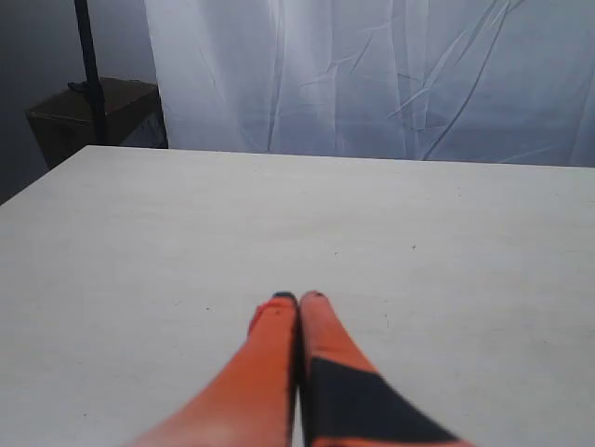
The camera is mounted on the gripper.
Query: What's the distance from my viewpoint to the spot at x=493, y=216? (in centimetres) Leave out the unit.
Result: 54.8
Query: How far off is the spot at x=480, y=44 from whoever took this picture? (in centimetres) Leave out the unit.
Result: 73.7
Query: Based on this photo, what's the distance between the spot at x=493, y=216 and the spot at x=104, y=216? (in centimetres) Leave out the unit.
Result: 46.3
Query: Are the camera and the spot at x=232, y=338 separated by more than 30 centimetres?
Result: yes
